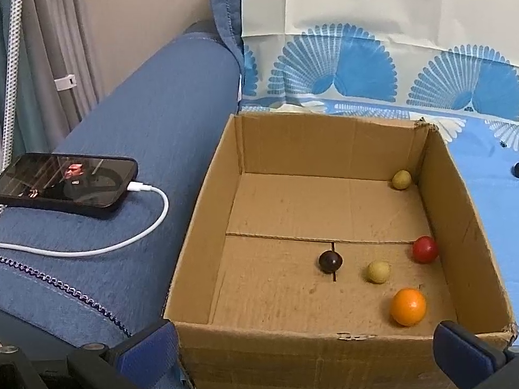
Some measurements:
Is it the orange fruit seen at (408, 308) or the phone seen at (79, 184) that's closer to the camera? the phone
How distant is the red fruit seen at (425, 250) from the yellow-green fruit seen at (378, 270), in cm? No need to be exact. roughly 7 centimetres
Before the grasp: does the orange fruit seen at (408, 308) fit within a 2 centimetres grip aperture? nope
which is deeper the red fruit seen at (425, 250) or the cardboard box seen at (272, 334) the red fruit
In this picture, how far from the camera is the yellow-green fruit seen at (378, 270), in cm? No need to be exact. roughly 43 centimetres
